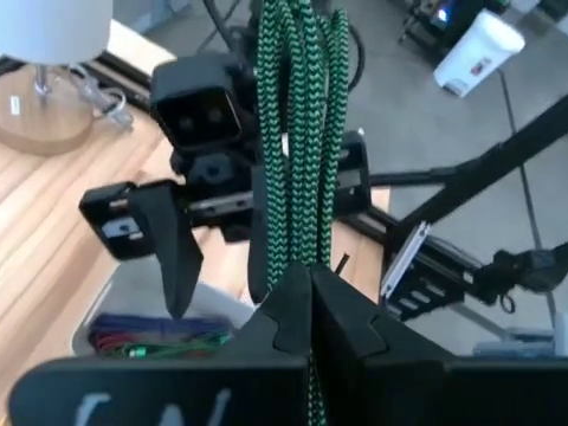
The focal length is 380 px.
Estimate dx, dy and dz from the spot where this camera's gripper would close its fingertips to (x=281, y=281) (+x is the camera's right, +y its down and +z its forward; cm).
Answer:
(-0.8, -0.4, -1.7)

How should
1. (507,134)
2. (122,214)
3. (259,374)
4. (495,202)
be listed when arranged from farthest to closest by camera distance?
(507,134), (495,202), (122,214), (259,374)

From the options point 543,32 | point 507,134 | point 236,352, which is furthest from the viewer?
point 543,32

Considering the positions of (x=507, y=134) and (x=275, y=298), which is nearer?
(x=275, y=298)

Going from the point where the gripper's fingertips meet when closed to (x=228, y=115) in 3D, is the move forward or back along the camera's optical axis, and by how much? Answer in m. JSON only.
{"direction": "forward", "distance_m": 0.119}

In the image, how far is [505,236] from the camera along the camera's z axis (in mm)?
2679

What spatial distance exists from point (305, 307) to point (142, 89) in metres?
0.708

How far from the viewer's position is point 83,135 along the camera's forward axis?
0.577 meters

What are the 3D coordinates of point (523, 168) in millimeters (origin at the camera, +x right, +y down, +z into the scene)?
(2121, -392, 3420)

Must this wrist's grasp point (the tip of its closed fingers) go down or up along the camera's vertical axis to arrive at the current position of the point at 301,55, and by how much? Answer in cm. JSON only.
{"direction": "up", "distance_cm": 6.8}

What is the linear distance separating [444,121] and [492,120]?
82.9cm

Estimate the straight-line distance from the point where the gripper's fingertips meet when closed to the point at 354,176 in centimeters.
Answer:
14.3

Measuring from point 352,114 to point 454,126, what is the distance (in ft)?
3.815

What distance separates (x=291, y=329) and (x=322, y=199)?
2.48 inches

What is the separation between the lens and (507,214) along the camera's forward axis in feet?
9.344

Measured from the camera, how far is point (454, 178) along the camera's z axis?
0.622 meters

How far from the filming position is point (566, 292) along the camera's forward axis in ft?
8.775

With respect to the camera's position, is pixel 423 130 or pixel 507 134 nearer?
pixel 423 130

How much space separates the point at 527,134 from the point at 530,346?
39.11 inches

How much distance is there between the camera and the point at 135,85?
68.5 centimetres

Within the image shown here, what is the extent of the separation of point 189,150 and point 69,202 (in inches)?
14.95

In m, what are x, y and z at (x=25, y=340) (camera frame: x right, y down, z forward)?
(-0.296, 0.146, 0.426)

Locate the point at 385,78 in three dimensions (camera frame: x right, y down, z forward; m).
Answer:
(0.806, -1.072, 3.079)

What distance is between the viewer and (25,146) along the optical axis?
53.2 centimetres

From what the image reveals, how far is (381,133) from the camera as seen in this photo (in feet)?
8.604

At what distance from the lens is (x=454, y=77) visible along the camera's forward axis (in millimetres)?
3466
